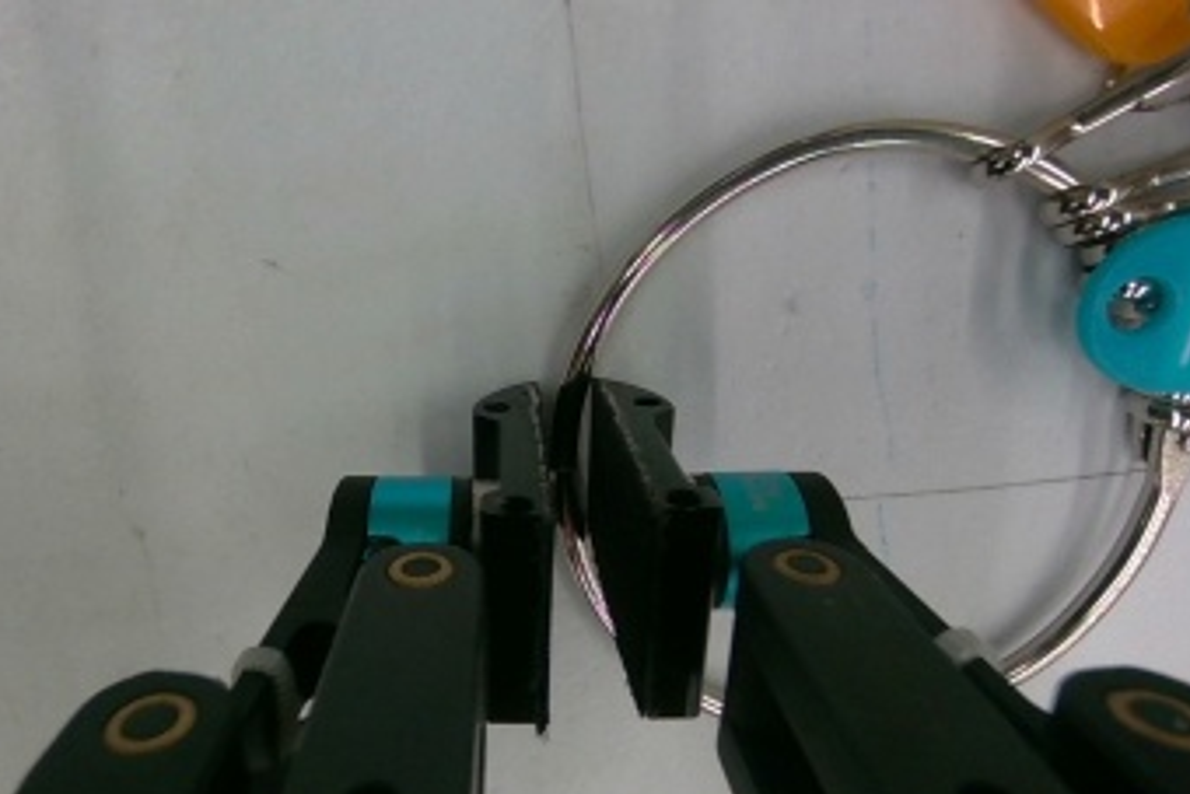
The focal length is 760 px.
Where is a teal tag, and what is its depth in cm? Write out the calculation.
Pixel: (1163, 330)
Endpoints: (1151, 225), (1151, 393)
Span in pixels = 393 - 225 = 168 px
Real span: about 2.1 cm
Depth = focal length * real span / span in pixels = 760 * 2.1 / 168 = 9.5 cm
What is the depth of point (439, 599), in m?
0.061
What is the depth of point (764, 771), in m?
0.066
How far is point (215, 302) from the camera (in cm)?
10.1
